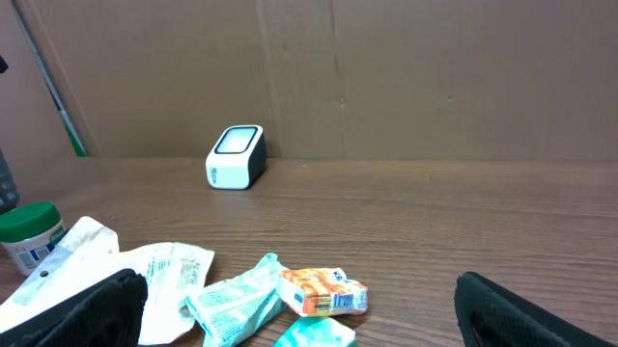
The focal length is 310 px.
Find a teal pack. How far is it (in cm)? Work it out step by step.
Position in the image: (314, 331)
Edge pixels: (286, 332), (353, 332)
Span in the image = 353 − 286 = 67 px
Actual span ≈ 5.7 cm
Depth = focal length × actual span ÷ span in the image = 310 × 5.7 ÷ 67 = 26.4 cm
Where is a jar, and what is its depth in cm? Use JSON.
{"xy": [33, 230], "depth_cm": 39.8}
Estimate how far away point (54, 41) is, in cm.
81.1
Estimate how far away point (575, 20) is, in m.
0.440
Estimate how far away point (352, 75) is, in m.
0.578
